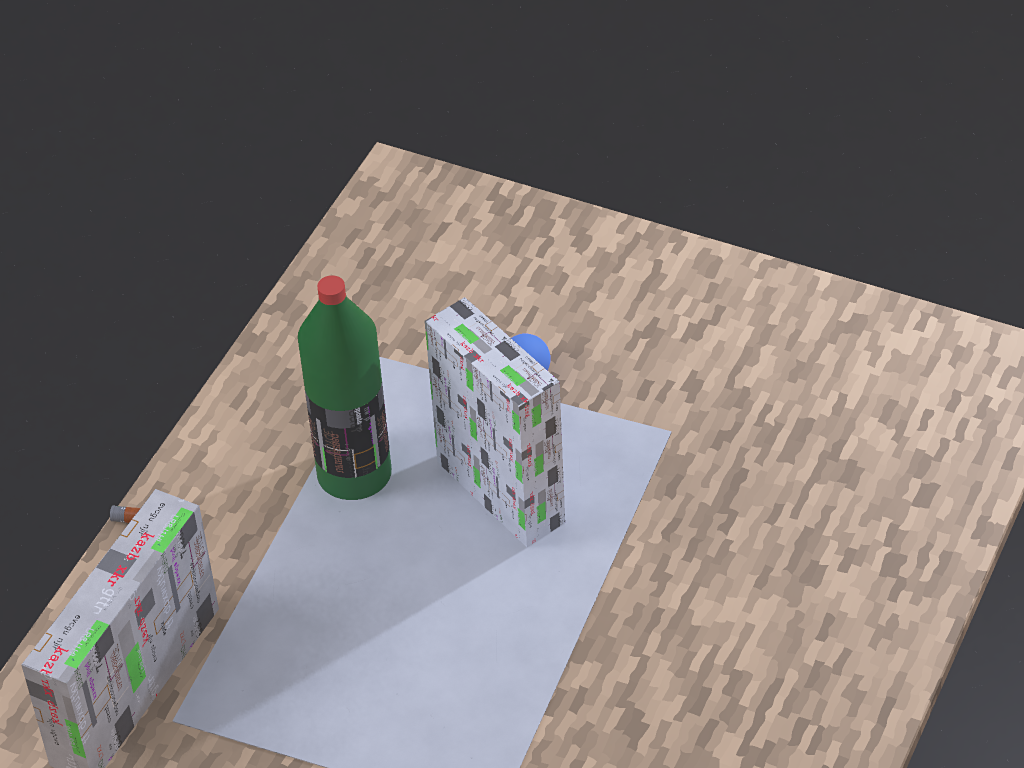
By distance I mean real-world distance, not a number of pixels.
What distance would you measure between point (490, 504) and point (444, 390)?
0.152 meters

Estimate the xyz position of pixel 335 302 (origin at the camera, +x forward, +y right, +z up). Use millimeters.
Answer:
(3050, -192, 89)

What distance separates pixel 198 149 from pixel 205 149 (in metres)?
0.012

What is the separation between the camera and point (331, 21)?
5.031m

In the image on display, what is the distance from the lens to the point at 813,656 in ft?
10.088

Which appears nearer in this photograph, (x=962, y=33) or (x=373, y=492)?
(x=373, y=492)

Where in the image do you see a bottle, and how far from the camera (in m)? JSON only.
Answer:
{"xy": [344, 395], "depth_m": 3.118}

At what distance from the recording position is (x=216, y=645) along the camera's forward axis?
311.6 cm

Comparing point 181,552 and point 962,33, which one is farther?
point 962,33

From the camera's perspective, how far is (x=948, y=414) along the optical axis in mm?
3305

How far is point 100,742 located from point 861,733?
0.812m

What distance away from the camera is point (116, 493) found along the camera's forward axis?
4.298 metres

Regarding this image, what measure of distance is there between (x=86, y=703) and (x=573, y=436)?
2.286 ft

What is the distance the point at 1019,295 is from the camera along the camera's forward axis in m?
4.504

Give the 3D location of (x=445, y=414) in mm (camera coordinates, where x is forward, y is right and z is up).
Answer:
(3191, -76, -35)

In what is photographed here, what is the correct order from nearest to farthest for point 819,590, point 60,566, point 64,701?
point 64,701, point 819,590, point 60,566

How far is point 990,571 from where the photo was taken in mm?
3160

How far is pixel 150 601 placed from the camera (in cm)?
298.3
